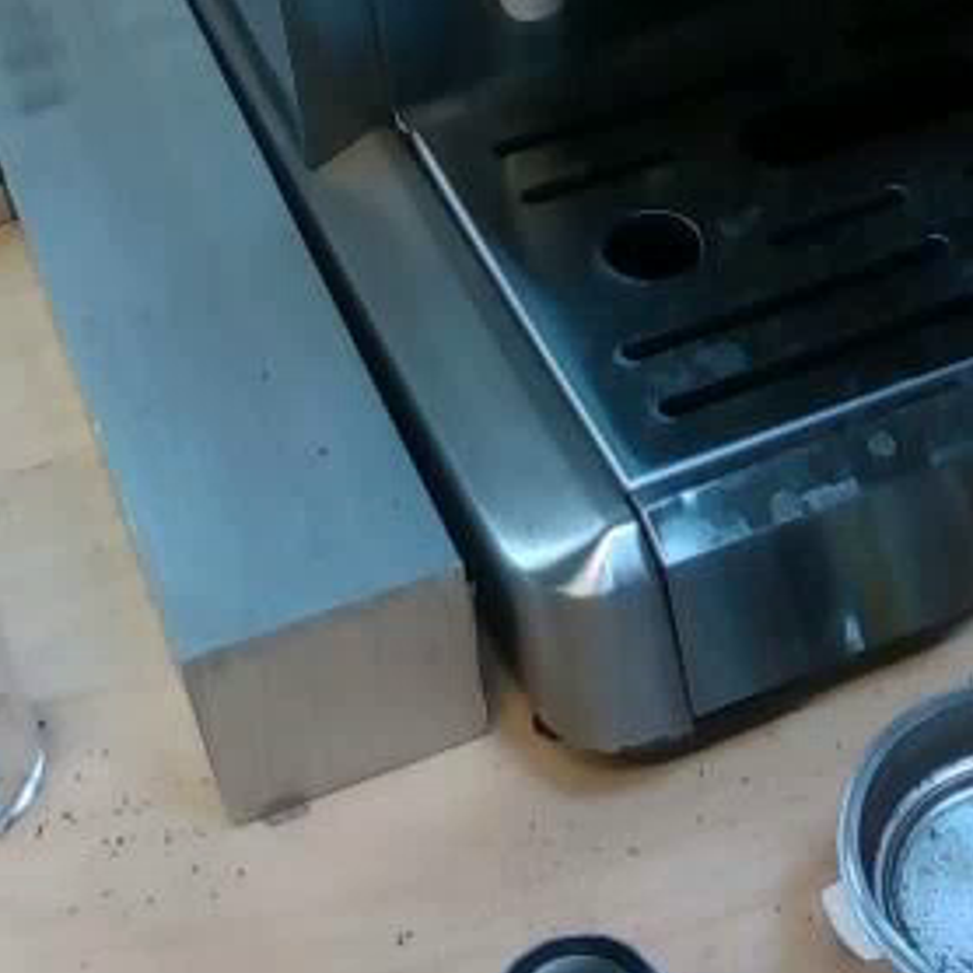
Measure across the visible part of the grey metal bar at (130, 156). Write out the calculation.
True size ≈ 5.0 cm
Edge pixels: (11, 200), (241, 117)
Size in pixels = √((241 - 11)² + (200 - 117)²) = 245 px
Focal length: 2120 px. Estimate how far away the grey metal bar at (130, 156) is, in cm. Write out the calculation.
Depth = focal length × true size / size in pixels = 2120 × 5.0 / 245 = 43.3 cm
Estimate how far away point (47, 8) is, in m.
0.474
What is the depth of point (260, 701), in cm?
36.4
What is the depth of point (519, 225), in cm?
40.8
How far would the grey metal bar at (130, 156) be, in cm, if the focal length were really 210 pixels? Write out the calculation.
Depth = focal length × true size / size in pixels = 210 × 5.0 / 245 = 4.3 cm
